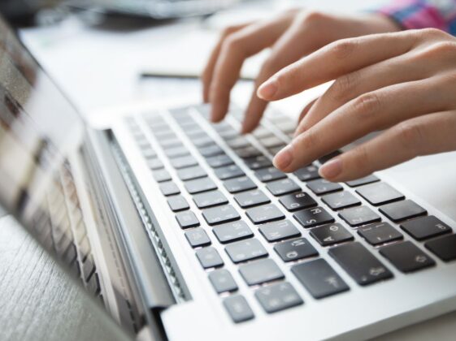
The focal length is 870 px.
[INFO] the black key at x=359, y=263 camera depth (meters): 0.365
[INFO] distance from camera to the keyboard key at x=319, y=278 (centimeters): 35.7
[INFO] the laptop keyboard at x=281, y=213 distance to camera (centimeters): 41.5
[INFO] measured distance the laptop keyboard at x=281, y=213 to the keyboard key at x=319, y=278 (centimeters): 6.4
